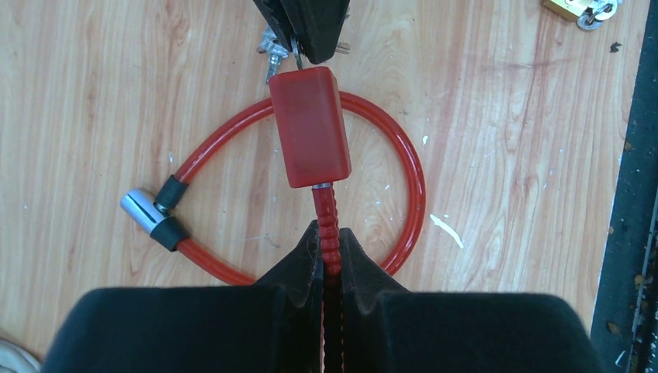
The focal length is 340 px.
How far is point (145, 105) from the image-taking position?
300 millimetres

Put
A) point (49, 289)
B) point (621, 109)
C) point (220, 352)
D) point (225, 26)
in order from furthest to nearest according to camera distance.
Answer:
1. point (49, 289)
2. point (225, 26)
3. point (621, 109)
4. point (220, 352)

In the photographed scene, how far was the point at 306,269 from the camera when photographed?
0.09m

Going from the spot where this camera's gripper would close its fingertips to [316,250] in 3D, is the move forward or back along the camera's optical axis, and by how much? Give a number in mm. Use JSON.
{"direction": "back", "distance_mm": 40}

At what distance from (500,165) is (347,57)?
0.15 meters

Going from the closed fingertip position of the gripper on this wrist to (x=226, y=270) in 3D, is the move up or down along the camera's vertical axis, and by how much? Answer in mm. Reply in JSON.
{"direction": "down", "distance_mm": 49}

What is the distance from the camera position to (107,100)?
30.6 cm

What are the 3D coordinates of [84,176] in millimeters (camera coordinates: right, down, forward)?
(-235, -13, 311)

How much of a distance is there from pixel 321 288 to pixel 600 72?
0.27 m

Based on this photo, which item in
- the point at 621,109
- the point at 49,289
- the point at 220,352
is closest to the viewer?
the point at 220,352

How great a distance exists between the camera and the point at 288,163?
0.09 metres

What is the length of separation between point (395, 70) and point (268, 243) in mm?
174

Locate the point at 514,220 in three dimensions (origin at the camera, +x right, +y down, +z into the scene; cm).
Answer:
(13.4, 2.3, 24.8)

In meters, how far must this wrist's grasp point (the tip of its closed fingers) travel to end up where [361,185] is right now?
0.12

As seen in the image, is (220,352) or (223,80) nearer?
(220,352)

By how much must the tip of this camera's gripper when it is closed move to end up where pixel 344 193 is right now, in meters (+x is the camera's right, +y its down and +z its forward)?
(0.009, -0.016, 0.120)

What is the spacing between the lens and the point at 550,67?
24.3 centimetres

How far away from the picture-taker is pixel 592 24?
0.771ft

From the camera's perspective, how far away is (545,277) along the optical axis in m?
0.24

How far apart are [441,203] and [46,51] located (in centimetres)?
38.9

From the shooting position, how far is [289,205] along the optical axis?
0.28 m

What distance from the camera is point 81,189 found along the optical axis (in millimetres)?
312

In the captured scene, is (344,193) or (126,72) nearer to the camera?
(344,193)

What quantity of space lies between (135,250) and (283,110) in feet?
0.93

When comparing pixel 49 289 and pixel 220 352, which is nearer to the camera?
pixel 220 352

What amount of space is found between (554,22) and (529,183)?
11.9 centimetres

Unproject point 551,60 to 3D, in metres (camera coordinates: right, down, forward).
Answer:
(0.159, -0.095, 0.243)
